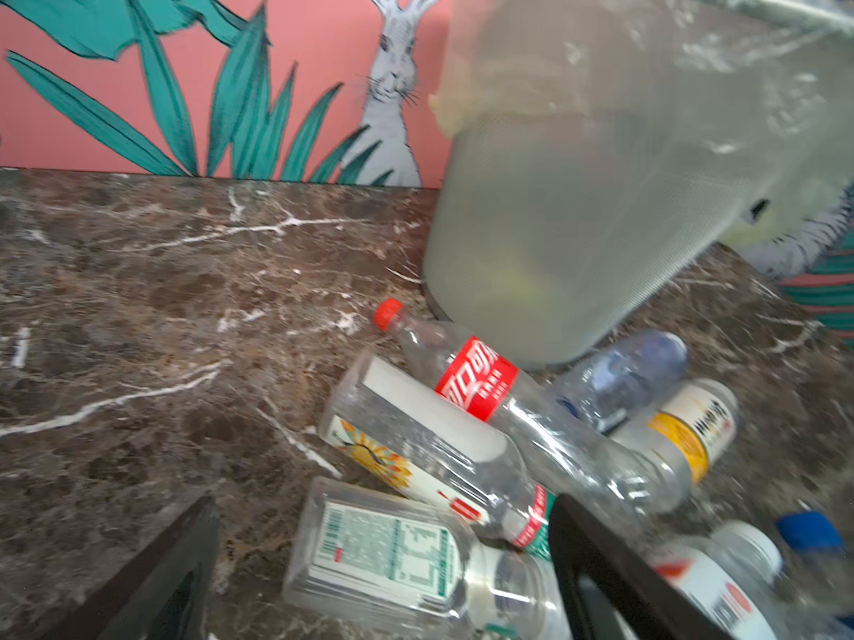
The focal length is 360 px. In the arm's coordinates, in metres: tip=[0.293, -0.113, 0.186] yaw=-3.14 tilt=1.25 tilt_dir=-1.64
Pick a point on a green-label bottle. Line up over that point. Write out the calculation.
Green-label bottle: pixel (389, 548)
Spot straight below the gripper: (330, 599)
Error right in the picture ~ 0.029 m
Error up in the picture ~ 0.020 m
Picture right, in the arm's axes = (cos(yaw), sin(yaw)) = (cos(-3.14), sin(-3.14)) = (-1.000, -0.002)
Picture up, in the arm's axes = (-sin(yaw), cos(yaw)) = (0.002, -1.000)
Move = error right * picture right + error up * picture up = 0.029 * (-1.000, -0.002) + 0.020 * (0.002, -1.000) = (-0.029, -0.020) m
Target = tip + move = (0.293, -0.113) + (-0.029, -0.020) = (0.264, -0.133) m
Distance to move = sqrt((-0.029)**2 + (-0.020)**2) = 0.035 m
Lined up before moving (within 0.02 m)? 0.035 >= 0.02, so no
